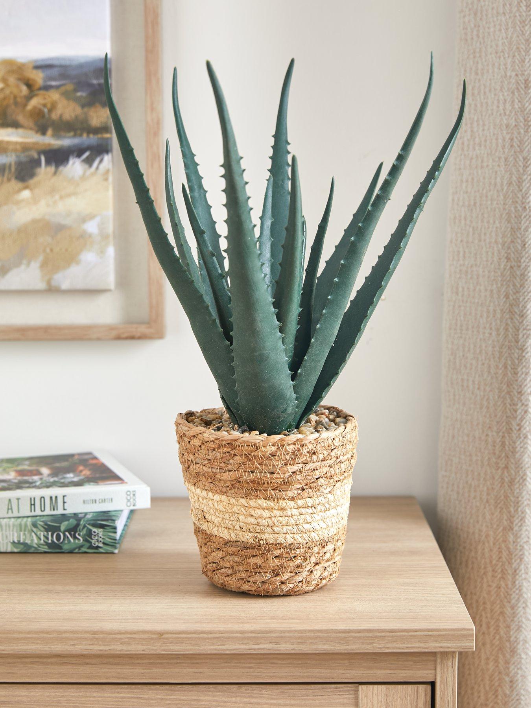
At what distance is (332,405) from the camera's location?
0.88 metres

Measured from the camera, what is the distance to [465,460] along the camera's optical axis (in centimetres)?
79

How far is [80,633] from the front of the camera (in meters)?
0.55

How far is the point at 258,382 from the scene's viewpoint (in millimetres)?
545

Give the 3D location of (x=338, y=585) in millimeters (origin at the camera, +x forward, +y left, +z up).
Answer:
(631, -76, -239)

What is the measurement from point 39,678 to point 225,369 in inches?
13.2

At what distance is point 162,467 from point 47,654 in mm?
394

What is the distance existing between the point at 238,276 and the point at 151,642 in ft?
1.09

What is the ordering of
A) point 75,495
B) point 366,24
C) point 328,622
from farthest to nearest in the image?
point 366,24
point 75,495
point 328,622

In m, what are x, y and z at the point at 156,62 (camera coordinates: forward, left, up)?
(0.85, 0.15, 0.40)

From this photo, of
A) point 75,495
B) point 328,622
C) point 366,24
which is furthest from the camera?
point 366,24

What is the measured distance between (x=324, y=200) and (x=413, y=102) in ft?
0.61

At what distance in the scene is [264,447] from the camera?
56 centimetres

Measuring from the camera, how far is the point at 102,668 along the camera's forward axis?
0.57m

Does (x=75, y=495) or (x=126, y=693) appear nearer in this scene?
(x=126, y=693)

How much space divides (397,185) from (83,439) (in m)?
0.60

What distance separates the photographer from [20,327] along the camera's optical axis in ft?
2.91

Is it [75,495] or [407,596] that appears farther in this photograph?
[75,495]

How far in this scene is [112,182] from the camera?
0.87 m

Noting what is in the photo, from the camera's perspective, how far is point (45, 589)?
0.63m

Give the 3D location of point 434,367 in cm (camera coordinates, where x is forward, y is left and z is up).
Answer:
(91, -25, -2)

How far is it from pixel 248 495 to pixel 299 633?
13cm
